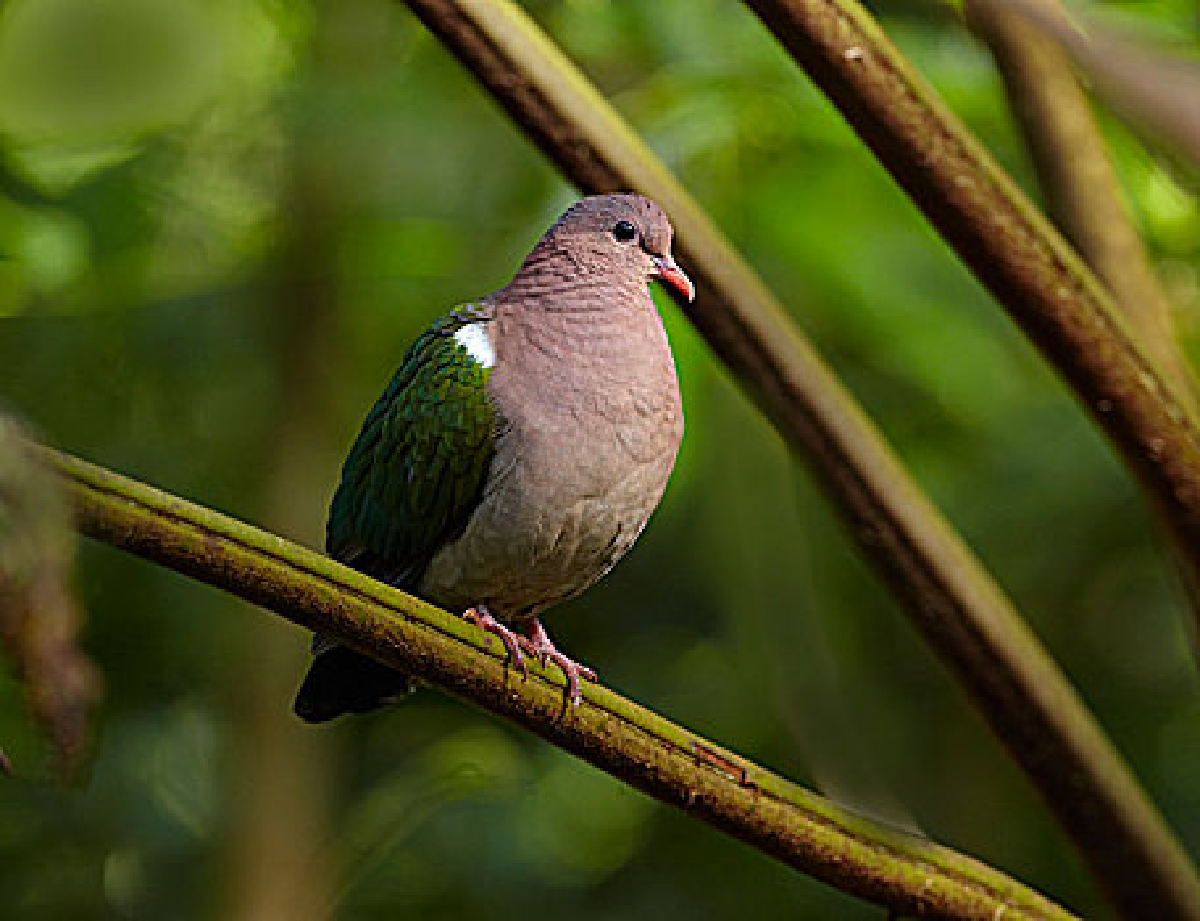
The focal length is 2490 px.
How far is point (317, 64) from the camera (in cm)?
118.1
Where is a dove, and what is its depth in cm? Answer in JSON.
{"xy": [517, 448], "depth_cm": 92.9}
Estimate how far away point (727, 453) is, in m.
1.106
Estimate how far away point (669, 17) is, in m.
1.137
